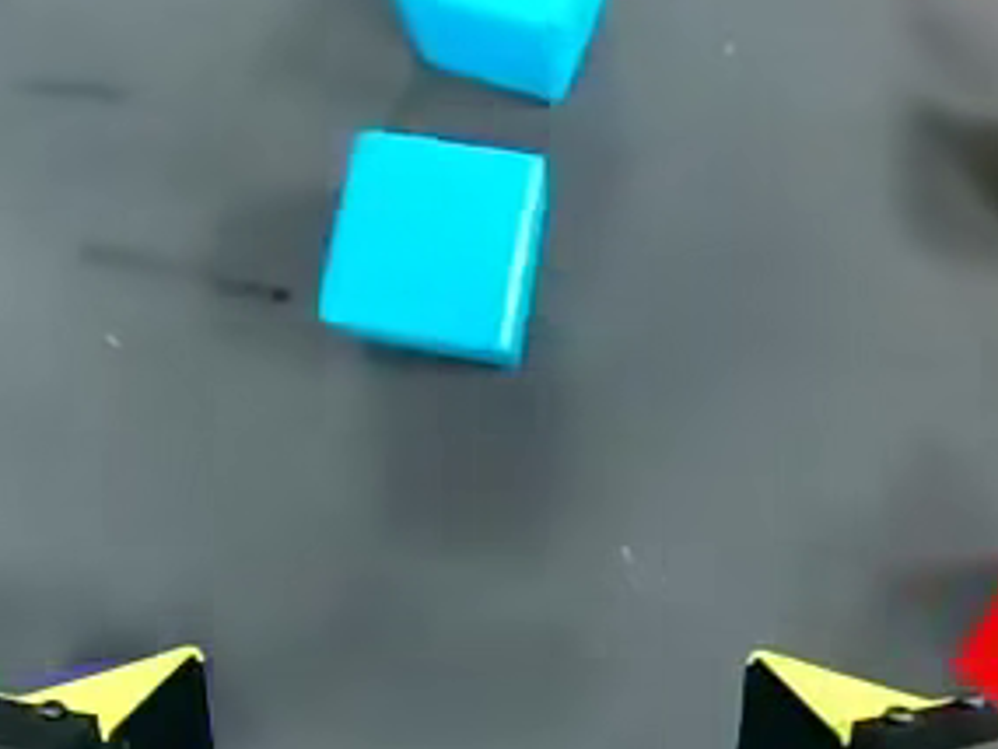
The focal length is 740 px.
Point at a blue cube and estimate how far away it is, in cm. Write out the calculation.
Location: (432, 246)
Edges: (417, 347), (453, 140)
Apparent size = √((453 - 417)² + (347 - 140)²) = 210 px
Real size ≈ 3.2 cm
Depth = focal length × real size / apparent size = 740 × 3.2 / 210 = 11.3 cm
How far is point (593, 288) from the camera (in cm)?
13.3
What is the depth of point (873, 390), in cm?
12.7
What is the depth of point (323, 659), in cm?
13.7
